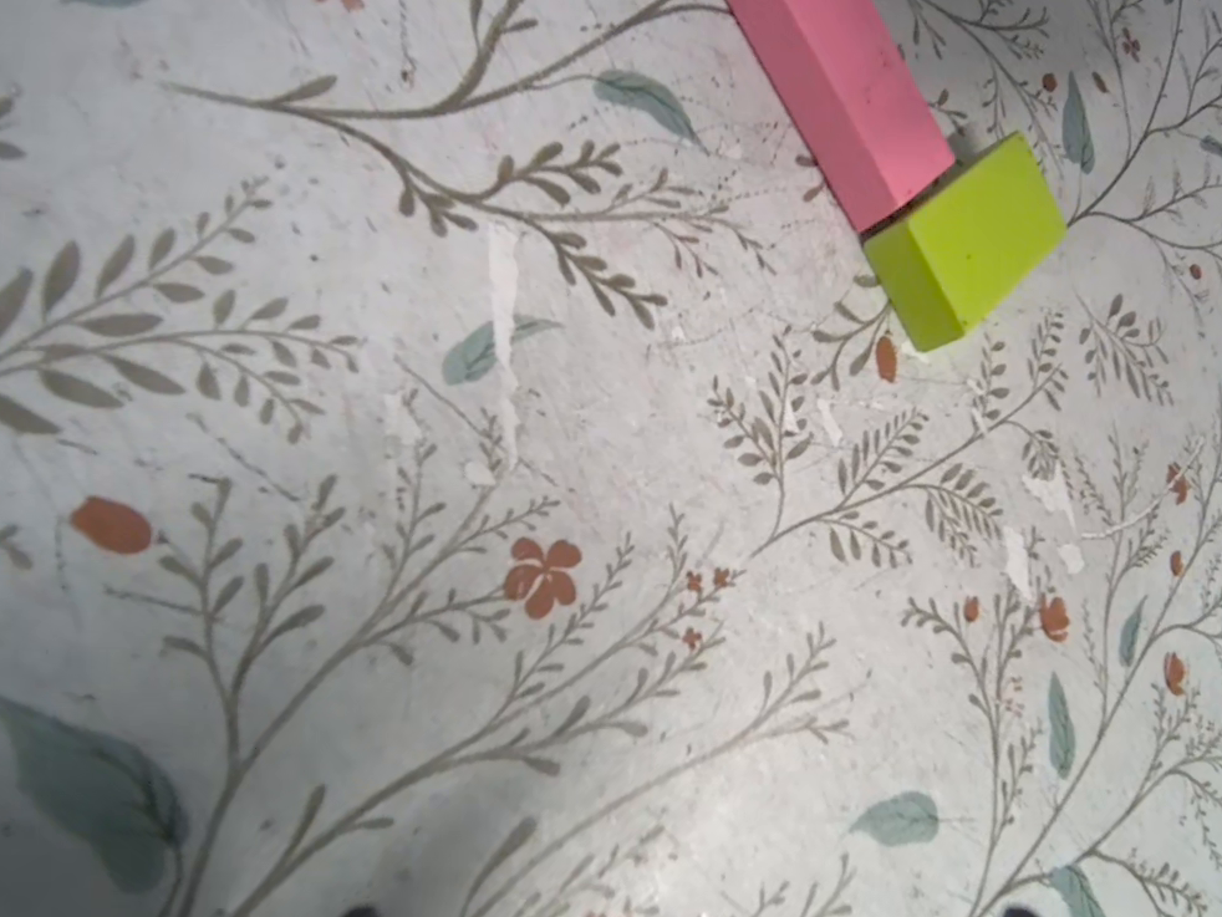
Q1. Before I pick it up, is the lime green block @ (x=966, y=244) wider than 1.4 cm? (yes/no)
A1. yes

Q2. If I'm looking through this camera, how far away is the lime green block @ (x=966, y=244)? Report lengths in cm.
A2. about 20.3 cm

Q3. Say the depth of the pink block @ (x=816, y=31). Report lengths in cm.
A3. about 18.7 cm

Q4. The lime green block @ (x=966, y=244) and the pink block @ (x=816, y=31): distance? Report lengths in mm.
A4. about 58 mm

